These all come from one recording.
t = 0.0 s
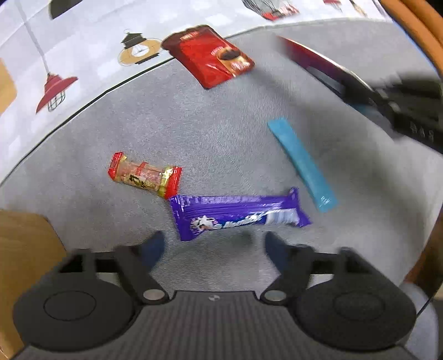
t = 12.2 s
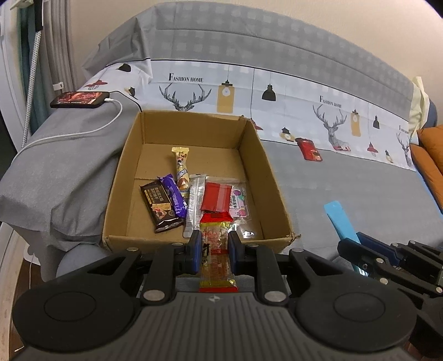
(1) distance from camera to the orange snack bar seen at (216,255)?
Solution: 13.7 cm.
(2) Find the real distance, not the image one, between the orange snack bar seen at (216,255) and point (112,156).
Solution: 36.3 cm.
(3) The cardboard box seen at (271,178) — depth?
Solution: 38.2 cm.
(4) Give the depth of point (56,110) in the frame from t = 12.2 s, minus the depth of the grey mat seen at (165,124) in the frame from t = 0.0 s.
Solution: 17.3 cm.
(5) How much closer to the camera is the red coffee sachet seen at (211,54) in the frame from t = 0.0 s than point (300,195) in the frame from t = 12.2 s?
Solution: 31.0 cm.
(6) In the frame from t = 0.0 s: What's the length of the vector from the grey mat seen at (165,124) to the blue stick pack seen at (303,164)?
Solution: 14.1 cm.
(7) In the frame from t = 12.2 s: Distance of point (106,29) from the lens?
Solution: 66.3 cm.
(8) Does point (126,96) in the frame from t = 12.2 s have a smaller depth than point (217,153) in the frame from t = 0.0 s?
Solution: No.
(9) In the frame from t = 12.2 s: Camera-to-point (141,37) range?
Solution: 57.2 cm.
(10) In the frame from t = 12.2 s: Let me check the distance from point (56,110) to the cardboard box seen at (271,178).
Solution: 52.4 cm.
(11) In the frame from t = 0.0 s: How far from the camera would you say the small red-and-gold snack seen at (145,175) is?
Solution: 17.6 cm.
